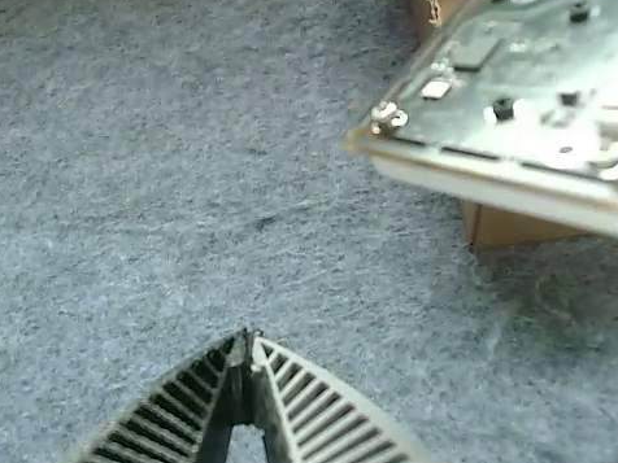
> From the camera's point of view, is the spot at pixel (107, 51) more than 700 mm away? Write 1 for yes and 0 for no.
0
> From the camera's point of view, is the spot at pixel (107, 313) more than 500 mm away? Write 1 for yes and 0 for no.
0
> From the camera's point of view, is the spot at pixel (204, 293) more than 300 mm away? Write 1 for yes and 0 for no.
0
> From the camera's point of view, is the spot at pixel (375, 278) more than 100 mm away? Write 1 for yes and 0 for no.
1
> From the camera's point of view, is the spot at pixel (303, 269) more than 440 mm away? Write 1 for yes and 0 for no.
0
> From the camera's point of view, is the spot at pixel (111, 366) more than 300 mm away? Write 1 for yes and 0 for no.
0
